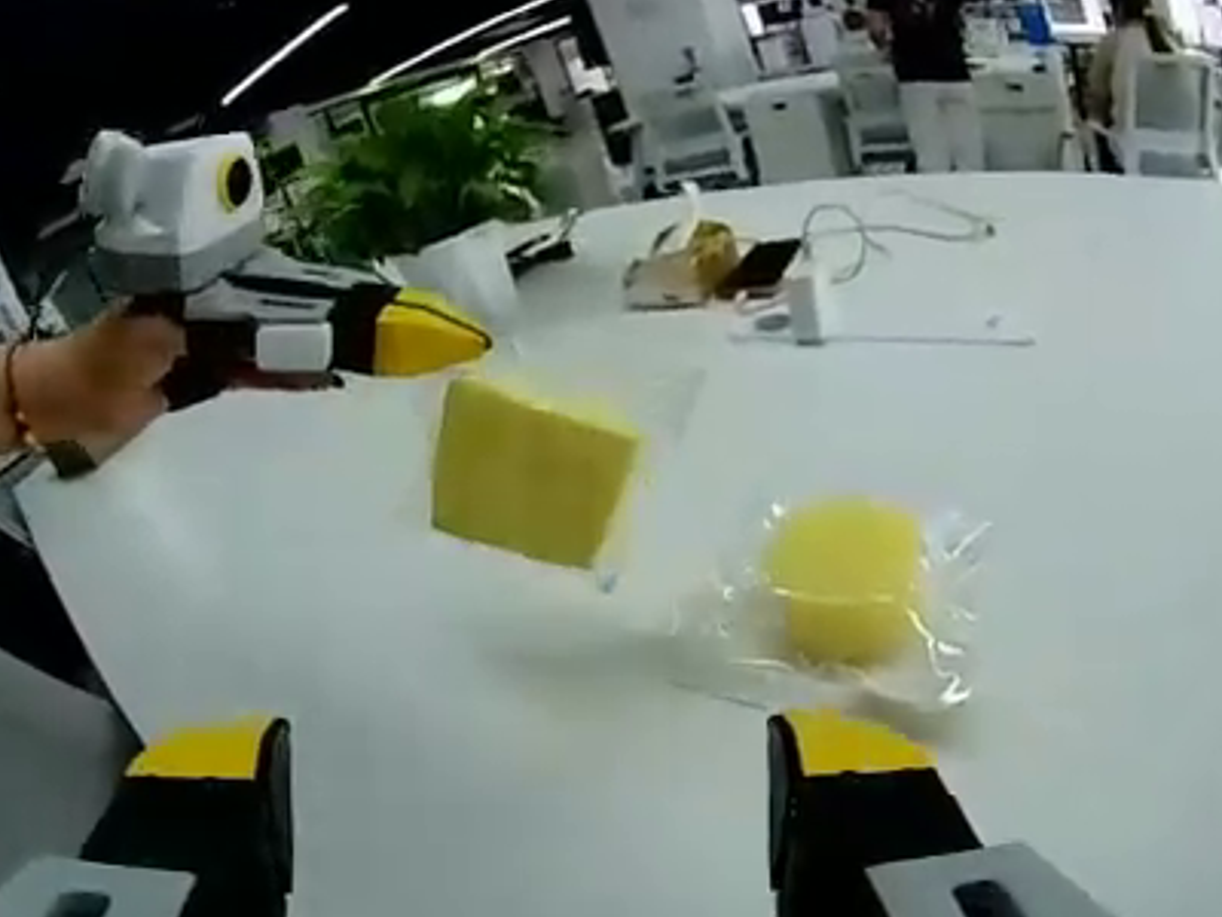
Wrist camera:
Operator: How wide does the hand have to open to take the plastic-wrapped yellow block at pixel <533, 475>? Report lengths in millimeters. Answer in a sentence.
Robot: To grasp the plastic-wrapped yellow block at pixel <533, 475>, the gripper must open about 82 millimeters.
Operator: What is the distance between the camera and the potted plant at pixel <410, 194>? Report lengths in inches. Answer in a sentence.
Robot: The depth of the potted plant at pixel <410, 194> is 27 inches.
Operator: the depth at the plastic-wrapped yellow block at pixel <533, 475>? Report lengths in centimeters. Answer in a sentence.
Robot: From where the picture was taken, the plastic-wrapped yellow block at pixel <533, 475> is about 28 centimeters away.
